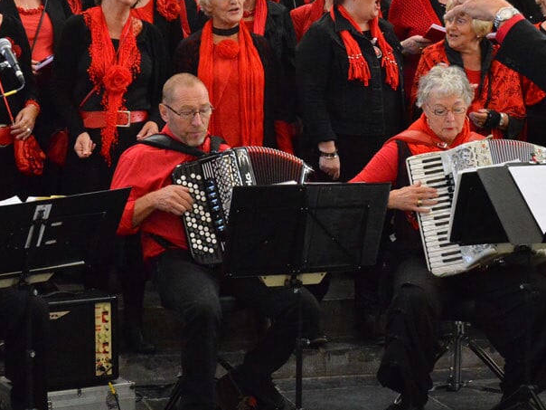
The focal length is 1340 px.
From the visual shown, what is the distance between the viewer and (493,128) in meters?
6.08

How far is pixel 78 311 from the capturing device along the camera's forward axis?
5.46 meters

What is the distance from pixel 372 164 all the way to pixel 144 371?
150cm

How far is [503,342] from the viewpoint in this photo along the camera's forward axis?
18.0 feet

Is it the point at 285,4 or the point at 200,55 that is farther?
the point at 285,4

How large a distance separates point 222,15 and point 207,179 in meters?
0.99

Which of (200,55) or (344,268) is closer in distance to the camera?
(344,268)

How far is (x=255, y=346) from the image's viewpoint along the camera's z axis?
5.61m

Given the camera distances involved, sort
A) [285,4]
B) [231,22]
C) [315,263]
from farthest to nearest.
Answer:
[285,4], [231,22], [315,263]

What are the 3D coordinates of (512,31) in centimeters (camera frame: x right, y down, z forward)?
(66, -48, 372)

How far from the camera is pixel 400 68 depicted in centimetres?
637

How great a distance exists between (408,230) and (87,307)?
1405mm

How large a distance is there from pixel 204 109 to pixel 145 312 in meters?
1.53

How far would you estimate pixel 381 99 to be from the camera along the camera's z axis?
6.26 m

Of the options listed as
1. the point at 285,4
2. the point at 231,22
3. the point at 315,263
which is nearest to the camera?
the point at 315,263

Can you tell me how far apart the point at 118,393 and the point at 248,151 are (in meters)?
1.15

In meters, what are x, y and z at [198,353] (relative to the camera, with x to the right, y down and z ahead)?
(-0.29, 0.57, 5.24)

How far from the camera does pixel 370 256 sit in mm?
5174

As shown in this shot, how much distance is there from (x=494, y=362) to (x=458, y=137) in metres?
1.59

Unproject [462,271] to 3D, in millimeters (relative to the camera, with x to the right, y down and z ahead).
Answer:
(760, 266, 5432)

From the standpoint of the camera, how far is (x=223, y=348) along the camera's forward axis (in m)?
6.65

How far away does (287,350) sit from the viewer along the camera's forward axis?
5563 millimetres
